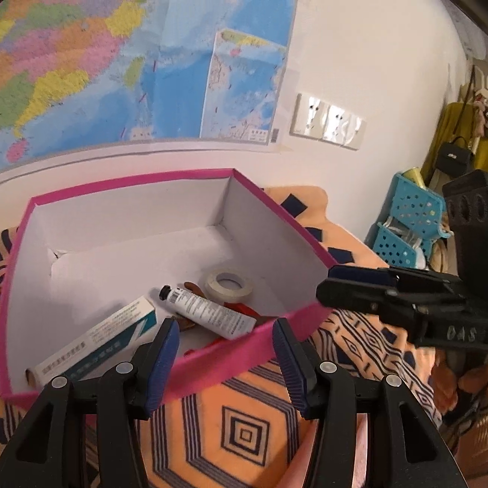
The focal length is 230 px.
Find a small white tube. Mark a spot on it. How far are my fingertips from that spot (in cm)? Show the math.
Where the fingertips would meet: pixel (225, 324), depth ~ 13.1 cm
Small white tube: pixel (225, 322), depth ~ 22.4 cm
Forward = object depth - fingertip depth = 22.4 - 13.1 = 9.3 cm
Right of the fingertips ~ 0.0 cm
Down from the fingertips ~ 2.3 cm
Straight-line distance = sqrt(forward**2 + right**2 + down**2) = sqrt(9.3**2 + 0.0**2 + 2.3**2) = 9.6 cm
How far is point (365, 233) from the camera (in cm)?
78.2
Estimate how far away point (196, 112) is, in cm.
28.1
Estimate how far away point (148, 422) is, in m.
0.17
